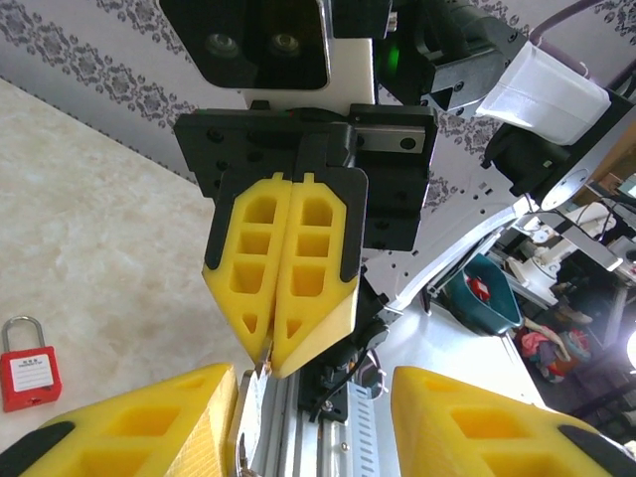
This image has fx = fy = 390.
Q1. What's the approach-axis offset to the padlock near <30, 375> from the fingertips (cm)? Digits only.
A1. 17.3

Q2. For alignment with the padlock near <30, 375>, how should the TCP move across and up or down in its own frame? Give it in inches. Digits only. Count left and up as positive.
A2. (9.5, -6.8)

